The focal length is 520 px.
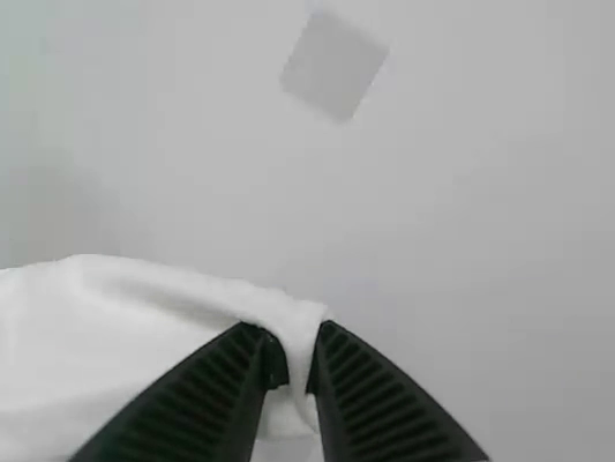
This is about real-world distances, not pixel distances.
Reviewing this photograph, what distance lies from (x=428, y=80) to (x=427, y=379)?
0.27 metres

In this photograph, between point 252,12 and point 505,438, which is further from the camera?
point 505,438

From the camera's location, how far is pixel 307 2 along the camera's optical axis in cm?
34.5

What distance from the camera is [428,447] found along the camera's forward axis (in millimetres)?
84

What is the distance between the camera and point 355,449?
0.09 metres

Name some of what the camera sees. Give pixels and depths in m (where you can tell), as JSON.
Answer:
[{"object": "white shirt", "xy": [80, 337]}, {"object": "pale wall", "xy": [531, 176], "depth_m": 0.378}]

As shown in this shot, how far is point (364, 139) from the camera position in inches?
14.91

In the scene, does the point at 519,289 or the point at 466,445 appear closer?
the point at 466,445

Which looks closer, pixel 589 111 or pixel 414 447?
pixel 414 447

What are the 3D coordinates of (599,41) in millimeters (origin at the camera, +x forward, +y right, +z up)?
(335, 193, 126)

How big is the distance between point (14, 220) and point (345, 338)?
0.41 metres

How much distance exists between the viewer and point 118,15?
36.0 centimetres

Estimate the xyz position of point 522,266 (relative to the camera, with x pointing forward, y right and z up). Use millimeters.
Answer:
(411, 173, -28)

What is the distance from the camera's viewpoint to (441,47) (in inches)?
13.69

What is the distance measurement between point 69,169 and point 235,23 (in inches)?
6.83

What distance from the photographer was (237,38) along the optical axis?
359 mm

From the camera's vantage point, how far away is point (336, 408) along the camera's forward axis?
96 millimetres

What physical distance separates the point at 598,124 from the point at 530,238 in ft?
0.32
